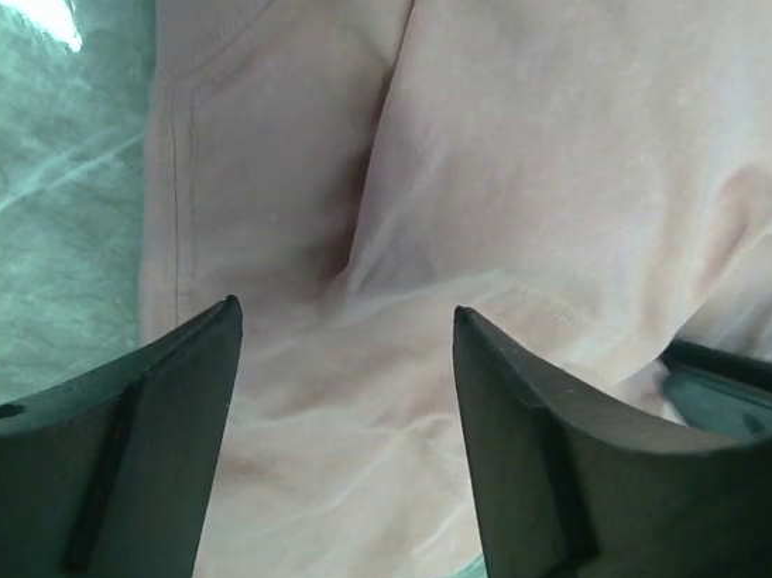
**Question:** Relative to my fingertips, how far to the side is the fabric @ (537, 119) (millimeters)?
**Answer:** 58 mm to the right

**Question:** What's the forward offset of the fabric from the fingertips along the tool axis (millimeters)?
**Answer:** 60 mm

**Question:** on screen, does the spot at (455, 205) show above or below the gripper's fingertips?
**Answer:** above

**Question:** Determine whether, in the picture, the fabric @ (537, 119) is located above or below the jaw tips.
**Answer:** above

